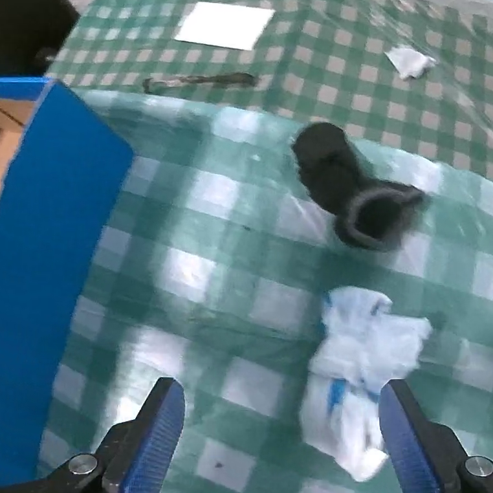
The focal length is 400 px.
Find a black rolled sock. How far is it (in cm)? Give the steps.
Position in the image: (350, 186)
Edge pixels: (291, 146), (404, 232)
Size in the image = sqrt((404 - 291)**2 + (232 - 146)**2) = 142 px
Actual size ~ 9.0 cm
Depth = focal length * actual size / size in the image = 400 * 9.0 / 142 = 25.4 cm
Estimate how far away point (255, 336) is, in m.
0.261
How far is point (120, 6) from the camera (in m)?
0.743
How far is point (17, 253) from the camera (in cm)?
20.2
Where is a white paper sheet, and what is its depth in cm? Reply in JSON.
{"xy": [227, 24], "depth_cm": 69.1}
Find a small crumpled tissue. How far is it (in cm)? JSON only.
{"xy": [408, 60], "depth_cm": 61.2}
